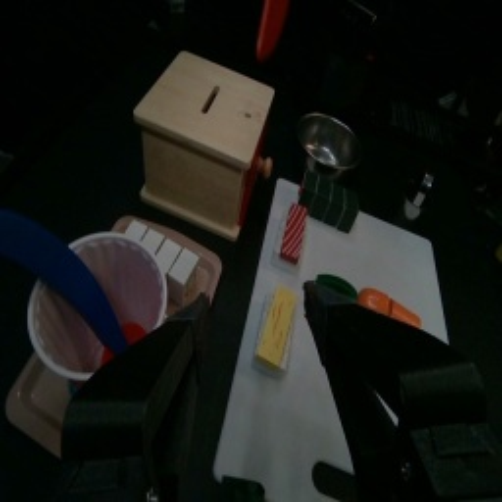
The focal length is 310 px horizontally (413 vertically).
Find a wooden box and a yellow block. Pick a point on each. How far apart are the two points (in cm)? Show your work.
Wooden box: at (202, 122), depth ≈ 37.5 cm
Yellow block: at (275, 338), depth ≈ 33.3 cm
Difference in the image plane ≈ 20.7 cm
Depth difference = 37.5 - 33.3 = 4.2 cm
Distance = √(difference in the image plane² + depth difference²) = √(20.7² + 4.2²) = 21.1 cm
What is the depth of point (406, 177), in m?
0.590
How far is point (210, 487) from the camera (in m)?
0.285
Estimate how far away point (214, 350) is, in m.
0.351
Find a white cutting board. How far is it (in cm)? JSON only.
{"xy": [275, 432], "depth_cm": 31.9}
